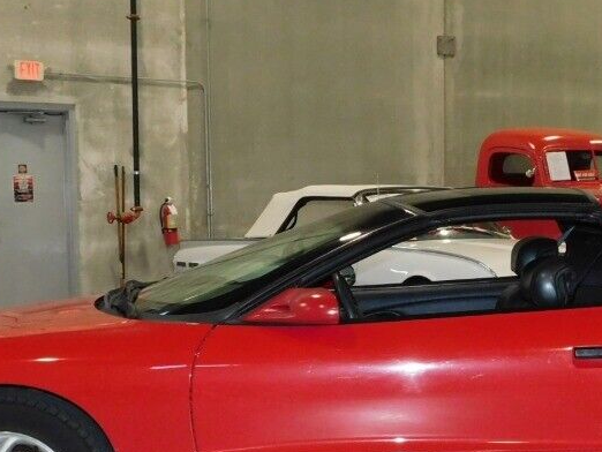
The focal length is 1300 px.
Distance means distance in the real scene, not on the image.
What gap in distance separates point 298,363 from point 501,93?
1233 cm

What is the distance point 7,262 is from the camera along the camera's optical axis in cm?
1269

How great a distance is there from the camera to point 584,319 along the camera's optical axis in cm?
406

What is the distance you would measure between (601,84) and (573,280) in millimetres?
13126

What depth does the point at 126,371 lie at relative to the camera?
13.3 ft

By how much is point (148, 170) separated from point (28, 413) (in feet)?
30.5

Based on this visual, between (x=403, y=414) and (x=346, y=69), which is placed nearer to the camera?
(x=403, y=414)

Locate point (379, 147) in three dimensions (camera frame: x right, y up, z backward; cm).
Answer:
(90, 89, -1489)

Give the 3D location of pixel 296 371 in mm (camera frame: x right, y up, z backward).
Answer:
(-13, -448, -3995)

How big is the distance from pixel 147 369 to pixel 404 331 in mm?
804

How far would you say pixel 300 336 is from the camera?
4.06 m

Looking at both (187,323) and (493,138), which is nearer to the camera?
(187,323)

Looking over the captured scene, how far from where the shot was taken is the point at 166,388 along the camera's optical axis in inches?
159

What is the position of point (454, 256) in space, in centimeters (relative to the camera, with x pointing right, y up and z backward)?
(103, -20, -865)

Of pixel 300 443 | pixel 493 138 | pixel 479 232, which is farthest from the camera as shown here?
pixel 493 138

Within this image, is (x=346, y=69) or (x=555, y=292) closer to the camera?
(x=555, y=292)

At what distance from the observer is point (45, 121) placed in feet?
42.2

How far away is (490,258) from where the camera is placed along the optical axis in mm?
8619

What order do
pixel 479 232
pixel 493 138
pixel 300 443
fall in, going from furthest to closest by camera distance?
pixel 493 138 > pixel 479 232 > pixel 300 443

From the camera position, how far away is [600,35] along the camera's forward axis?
16.9 metres

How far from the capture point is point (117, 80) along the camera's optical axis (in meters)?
13.1

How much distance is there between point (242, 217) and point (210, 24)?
6.53 feet

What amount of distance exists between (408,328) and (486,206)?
57 cm
